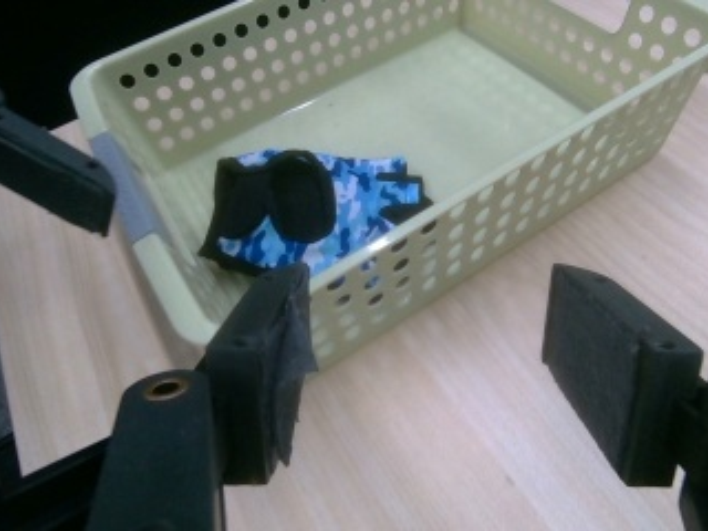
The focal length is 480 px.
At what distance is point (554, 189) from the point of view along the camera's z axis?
0.235m

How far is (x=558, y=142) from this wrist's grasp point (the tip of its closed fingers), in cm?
12.8

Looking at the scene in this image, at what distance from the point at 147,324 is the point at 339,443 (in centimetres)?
13.1

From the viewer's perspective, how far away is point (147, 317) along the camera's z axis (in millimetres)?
279

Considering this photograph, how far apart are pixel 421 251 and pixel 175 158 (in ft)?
0.702

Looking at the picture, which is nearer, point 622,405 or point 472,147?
point 622,405

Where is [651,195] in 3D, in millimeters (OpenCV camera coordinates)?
(175, -41, 271)

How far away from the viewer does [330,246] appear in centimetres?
26.1

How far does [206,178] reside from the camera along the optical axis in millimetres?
334

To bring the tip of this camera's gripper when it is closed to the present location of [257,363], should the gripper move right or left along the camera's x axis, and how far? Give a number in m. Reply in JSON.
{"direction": "left", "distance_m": 0.029}

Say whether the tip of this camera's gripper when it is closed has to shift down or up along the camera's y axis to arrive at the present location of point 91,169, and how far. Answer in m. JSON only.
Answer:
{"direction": "up", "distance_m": 0.037}

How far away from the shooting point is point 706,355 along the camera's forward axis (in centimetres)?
21.8

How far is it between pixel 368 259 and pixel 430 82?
0.228m

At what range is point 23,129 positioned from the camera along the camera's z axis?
0.149 meters

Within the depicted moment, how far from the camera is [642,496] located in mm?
192

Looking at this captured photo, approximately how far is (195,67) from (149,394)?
290mm

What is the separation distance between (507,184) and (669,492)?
0.478 feet

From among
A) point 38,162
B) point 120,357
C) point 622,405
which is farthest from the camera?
point 120,357

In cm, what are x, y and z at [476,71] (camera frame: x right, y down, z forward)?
(9.2, -14.5, 35.3)

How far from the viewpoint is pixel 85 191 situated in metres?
0.152

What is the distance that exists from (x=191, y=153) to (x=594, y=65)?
27.7 cm

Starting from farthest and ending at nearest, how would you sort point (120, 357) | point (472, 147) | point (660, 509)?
point (472, 147), point (120, 357), point (660, 509)

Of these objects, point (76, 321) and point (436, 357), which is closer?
point (436, 357)

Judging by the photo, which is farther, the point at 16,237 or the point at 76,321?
the point at 16,237

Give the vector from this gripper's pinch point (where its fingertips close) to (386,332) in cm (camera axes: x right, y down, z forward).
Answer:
(0.1, 2.9, 13.9)

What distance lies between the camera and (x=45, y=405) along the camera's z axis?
25.9 cm

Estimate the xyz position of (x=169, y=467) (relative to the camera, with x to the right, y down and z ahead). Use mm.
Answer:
(-20, 22, 54)
